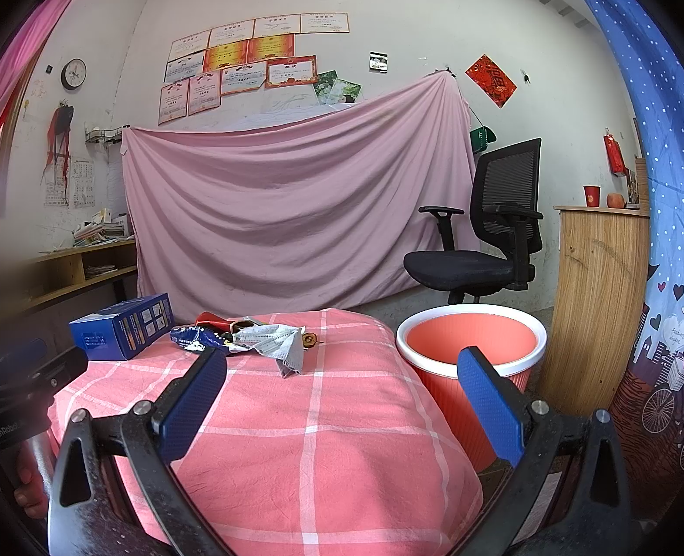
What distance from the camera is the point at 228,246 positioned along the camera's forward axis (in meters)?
1.20

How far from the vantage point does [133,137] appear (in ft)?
3.24

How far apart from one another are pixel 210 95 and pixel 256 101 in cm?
28.9

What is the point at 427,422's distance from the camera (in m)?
0.21

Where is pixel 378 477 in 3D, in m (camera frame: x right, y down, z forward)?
(0.024, 0.133, 0.140)

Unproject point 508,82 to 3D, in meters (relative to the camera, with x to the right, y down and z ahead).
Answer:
(1.145, -1.330, 1.183)

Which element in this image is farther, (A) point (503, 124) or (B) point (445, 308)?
(A) point (503, 124)

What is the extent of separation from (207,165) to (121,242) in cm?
56.7

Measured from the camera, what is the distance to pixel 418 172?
1220 mm

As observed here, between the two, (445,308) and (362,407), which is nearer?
(362,407)

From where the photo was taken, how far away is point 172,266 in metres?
1.15

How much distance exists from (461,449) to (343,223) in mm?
1144

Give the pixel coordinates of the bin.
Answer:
[470, 340]

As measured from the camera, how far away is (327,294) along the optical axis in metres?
1.27

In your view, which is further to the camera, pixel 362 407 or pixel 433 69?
pixel 433 69

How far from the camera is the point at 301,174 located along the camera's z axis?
3.933ft

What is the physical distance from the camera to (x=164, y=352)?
1.159 feet

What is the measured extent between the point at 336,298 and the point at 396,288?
304 mm
